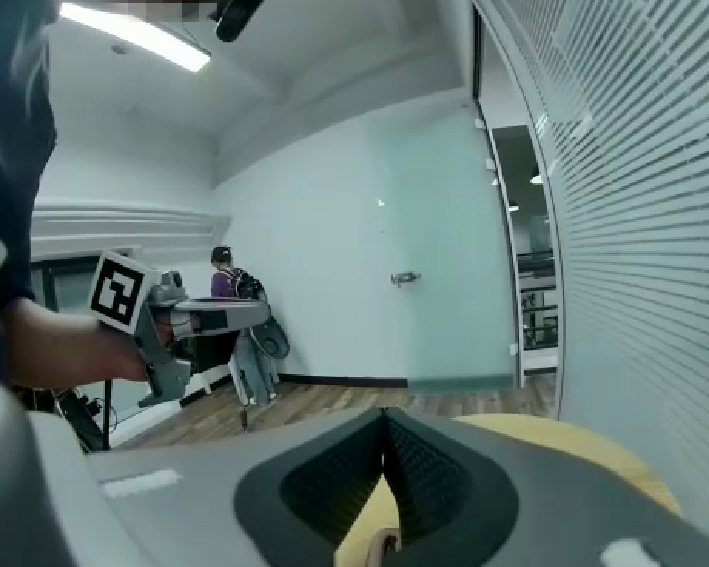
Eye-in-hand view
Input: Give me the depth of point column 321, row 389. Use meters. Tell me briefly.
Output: The distance from the camera to point column 321, row 389 is 2.221 m.
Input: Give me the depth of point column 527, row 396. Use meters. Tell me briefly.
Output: The distance from the camera to point column 527, row 396 is 1.287 m.
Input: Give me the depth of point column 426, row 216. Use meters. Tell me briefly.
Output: The distance from the camera to point column 426, row 216 is 1.647 m.
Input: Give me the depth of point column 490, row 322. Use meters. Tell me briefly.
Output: The distance from the camera to point column 490, row 322 is 1.517 m.
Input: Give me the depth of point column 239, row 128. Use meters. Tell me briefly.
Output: The distance from the camera to point column 239, row 128 is 2.523 m.
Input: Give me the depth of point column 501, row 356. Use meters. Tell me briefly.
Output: The distance from the camera to point column 501, row 356 is 1.497 m.
